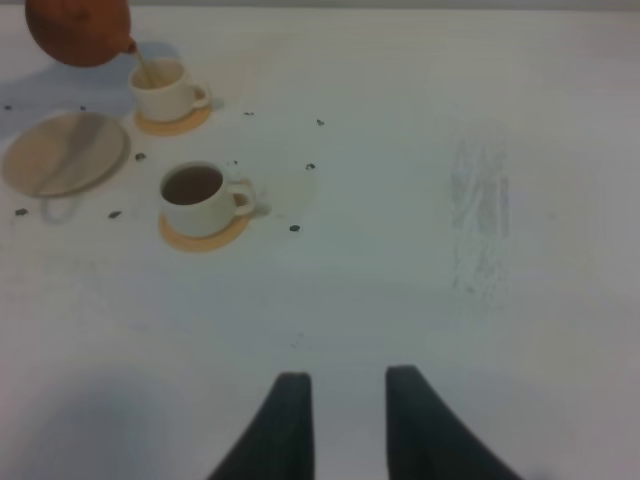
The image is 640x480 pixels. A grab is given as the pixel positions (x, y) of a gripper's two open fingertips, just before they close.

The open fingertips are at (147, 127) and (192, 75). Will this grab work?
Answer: Yes

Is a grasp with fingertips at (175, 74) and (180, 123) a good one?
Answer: Yes

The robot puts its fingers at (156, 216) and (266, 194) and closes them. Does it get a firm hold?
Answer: Yes

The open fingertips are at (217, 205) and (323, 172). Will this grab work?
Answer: No

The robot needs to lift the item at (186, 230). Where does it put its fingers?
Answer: [[154, 227], [265, 193]]

